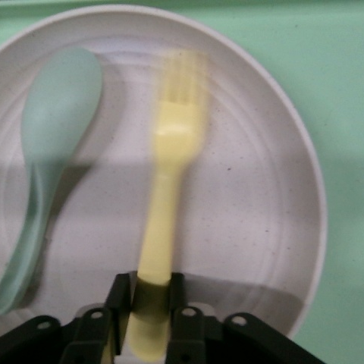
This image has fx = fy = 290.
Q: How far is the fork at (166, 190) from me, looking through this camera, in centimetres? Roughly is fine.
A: 14 cm
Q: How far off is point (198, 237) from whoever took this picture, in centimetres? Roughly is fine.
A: 15 cm
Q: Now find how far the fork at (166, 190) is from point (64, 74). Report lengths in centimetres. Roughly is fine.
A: 7 cm
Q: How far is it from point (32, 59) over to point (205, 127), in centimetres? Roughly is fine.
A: 9 cm
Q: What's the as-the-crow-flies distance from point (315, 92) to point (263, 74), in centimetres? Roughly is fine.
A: 4 cm
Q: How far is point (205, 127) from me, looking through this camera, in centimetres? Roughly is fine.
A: 14 cm
